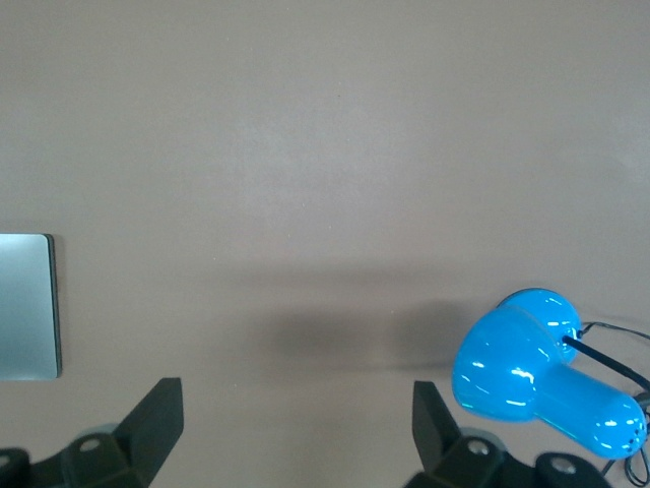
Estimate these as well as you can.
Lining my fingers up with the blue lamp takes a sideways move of 17.4 centimeters to the right.
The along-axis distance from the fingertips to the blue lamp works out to 16.7 centimeters.
